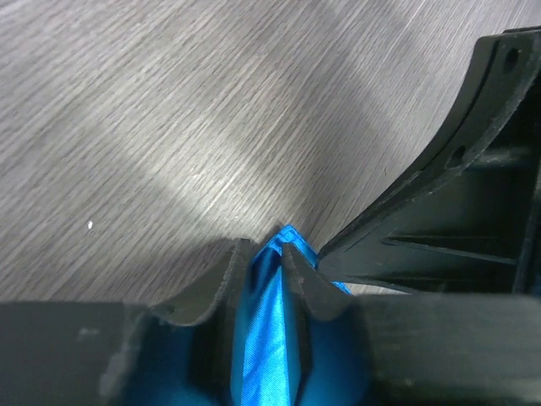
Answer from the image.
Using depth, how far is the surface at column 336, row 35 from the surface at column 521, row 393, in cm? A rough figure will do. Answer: 19
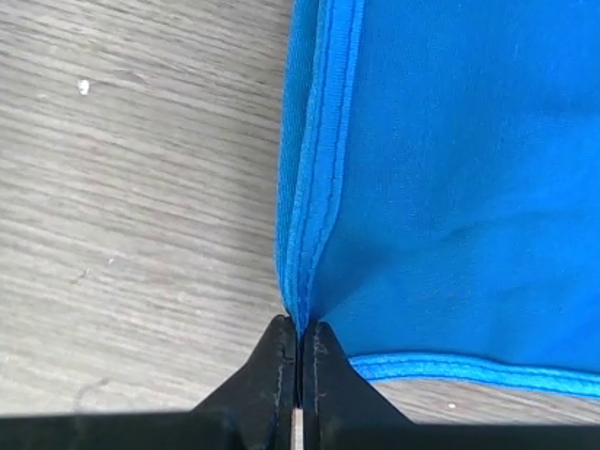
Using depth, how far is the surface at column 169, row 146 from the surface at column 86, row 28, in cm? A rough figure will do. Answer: 3
